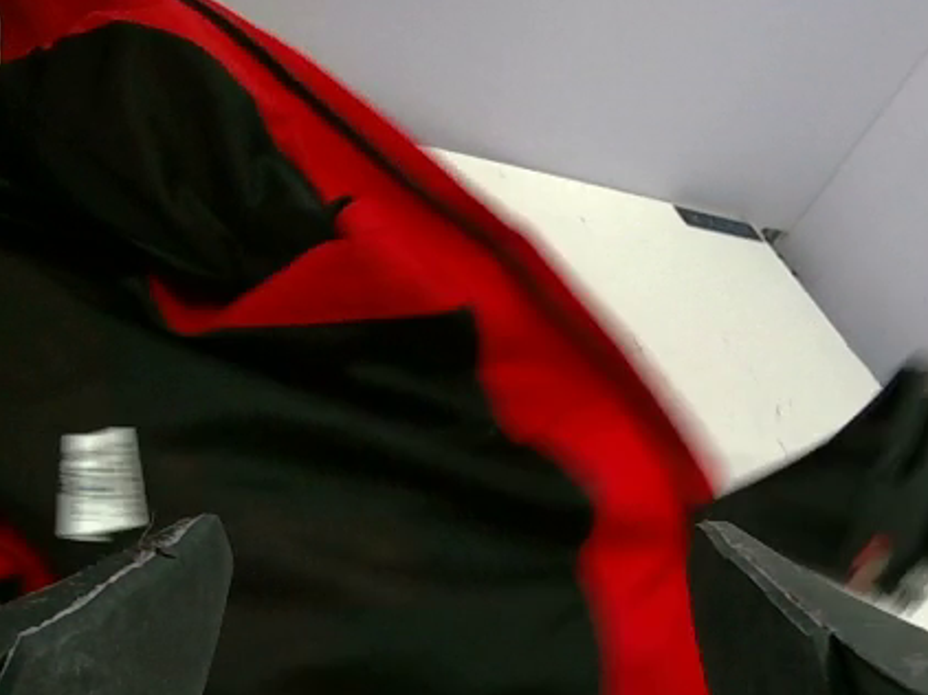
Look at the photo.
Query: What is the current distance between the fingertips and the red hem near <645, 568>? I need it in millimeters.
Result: About 229 mm straight-line.
